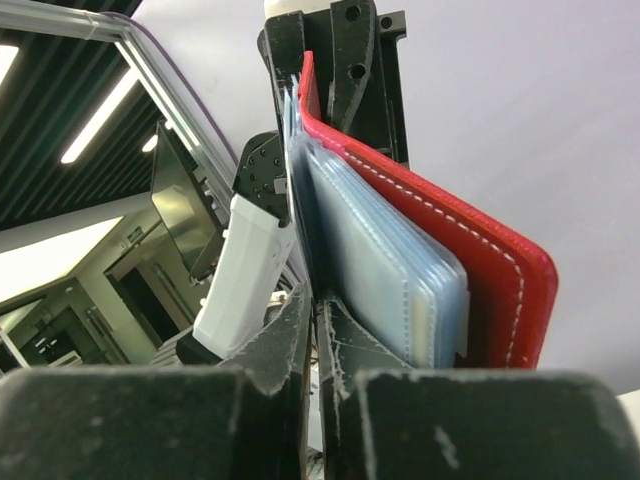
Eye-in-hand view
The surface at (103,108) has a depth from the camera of ten feet.
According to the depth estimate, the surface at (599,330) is two feet from the camera.
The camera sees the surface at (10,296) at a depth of fourteen feet.
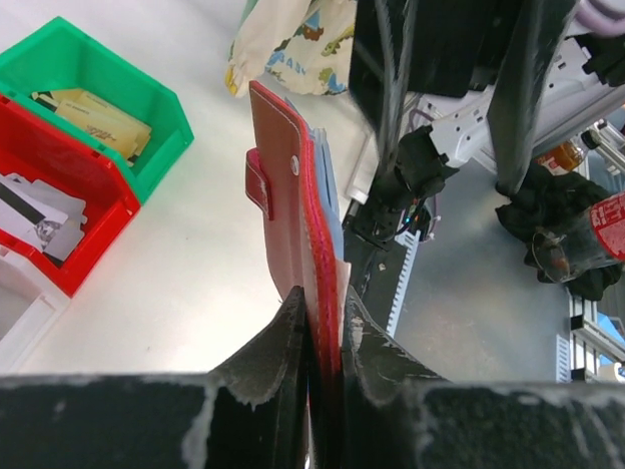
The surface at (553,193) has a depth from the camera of three feet.
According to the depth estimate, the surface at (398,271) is two feet from the camera.
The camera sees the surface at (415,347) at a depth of two feet.
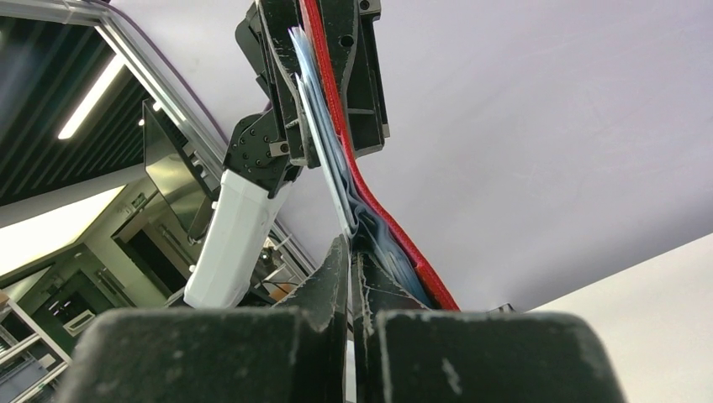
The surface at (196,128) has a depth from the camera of two feet.
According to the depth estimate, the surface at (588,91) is two feet from the camera.
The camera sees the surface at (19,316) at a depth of nine feet.
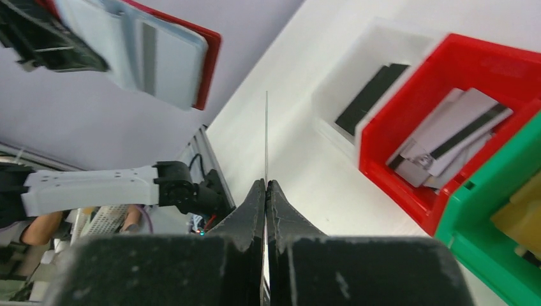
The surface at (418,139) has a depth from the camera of one foot.
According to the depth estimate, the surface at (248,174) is two feet from the camera.
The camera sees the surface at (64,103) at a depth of two feet.
